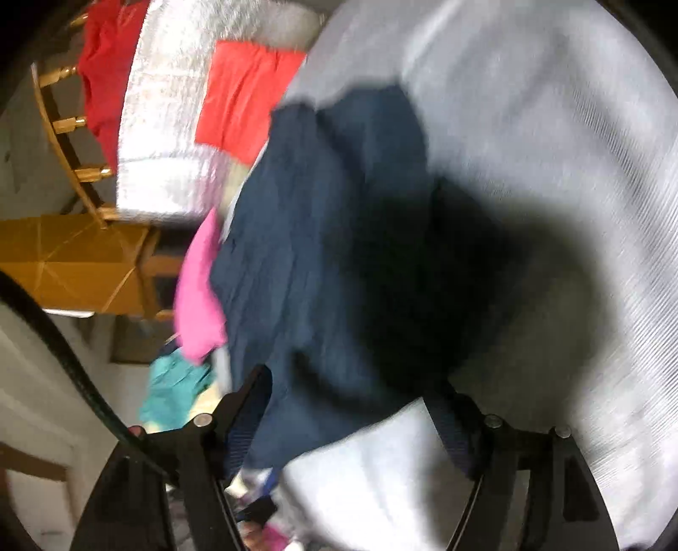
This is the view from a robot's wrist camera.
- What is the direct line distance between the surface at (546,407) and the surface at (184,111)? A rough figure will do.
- 43 inches.
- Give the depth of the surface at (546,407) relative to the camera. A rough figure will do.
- 3 inches.
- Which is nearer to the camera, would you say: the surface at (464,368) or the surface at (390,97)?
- The surface at (464,368).
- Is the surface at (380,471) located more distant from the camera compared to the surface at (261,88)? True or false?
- False.
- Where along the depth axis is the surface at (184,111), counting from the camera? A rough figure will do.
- 24 inches.
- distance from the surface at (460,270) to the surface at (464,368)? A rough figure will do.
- 2 inches.
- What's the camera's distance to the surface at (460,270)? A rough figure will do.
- 5 inches.
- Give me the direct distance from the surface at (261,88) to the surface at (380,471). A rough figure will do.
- 33 inches.
